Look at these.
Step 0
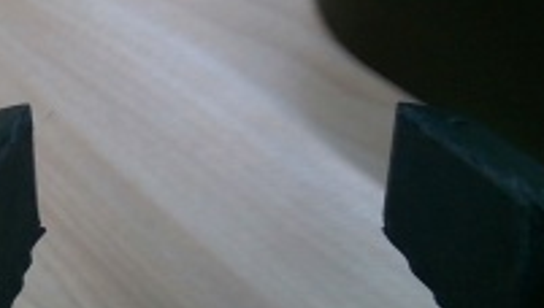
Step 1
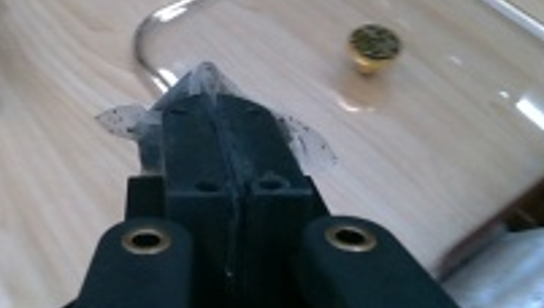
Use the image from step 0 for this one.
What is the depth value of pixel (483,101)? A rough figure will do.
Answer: 18 cm.
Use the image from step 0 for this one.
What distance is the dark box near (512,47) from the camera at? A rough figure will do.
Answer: 16 cm.
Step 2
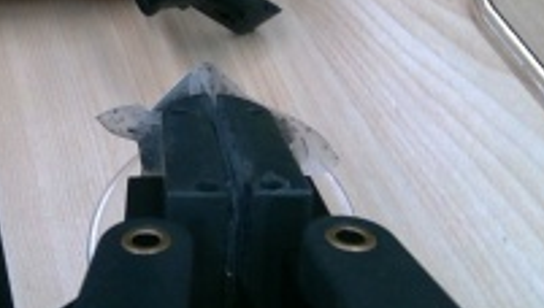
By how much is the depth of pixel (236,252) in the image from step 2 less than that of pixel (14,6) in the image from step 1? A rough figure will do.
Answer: 33 cm.
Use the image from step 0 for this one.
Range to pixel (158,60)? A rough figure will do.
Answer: 19 cm.
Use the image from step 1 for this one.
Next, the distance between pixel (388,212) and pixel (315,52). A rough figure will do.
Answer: 12 cm.
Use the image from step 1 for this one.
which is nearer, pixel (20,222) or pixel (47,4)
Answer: Pixel (20,222).
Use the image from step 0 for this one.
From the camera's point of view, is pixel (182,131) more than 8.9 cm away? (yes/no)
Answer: Yes.
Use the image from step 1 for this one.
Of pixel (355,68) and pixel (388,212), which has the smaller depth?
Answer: Pixel (388,212).
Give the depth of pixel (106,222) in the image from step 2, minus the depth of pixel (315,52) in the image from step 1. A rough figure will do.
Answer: -16 cm.
